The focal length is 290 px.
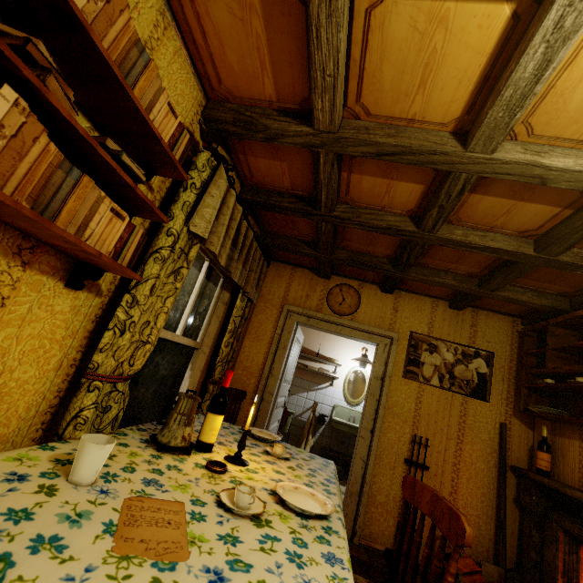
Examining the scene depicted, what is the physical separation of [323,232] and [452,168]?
133 cm

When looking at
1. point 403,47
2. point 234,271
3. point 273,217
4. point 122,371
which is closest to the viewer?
point 403,47

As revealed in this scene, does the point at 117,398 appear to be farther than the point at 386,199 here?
No

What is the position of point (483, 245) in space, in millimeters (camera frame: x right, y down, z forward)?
(1512, -363, 2299)

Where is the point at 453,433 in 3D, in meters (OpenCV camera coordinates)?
(1.84, 1.61, 3.31)

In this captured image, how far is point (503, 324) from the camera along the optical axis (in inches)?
142

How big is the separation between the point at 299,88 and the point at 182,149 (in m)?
0.77

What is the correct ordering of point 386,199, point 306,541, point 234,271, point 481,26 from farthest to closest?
point 234,271, point 386,199, point 481,26, point 306,541

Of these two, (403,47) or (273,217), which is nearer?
(403,47)

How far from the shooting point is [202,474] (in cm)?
137

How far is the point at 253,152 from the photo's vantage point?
225 centimetres

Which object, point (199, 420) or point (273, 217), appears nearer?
point (199, 420)

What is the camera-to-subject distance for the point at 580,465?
259cm

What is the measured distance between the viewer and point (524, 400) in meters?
3.12

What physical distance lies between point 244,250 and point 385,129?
1.44 m

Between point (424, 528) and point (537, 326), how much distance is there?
246 cm

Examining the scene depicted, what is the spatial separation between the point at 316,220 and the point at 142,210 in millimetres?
1650

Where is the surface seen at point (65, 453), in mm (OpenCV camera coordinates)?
(-907, 648, 1168)

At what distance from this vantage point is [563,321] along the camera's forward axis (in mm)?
2830

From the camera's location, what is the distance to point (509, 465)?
3.16m

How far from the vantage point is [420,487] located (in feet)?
4.77

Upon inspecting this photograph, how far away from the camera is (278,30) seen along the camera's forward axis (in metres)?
1.40

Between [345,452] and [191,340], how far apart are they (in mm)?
4598
